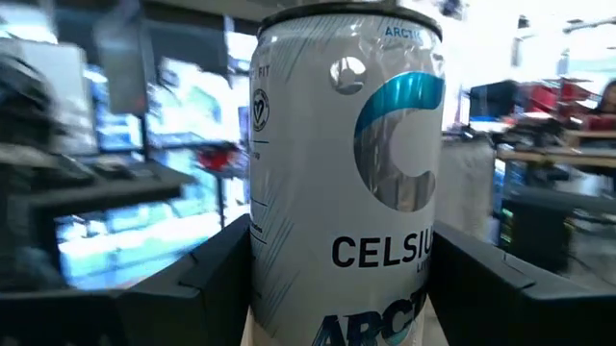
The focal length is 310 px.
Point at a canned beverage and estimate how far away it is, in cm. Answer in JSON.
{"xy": [347, 82], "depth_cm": 6.6}
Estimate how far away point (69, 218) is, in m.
0.747
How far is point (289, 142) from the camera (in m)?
0.070
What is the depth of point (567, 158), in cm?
265.4
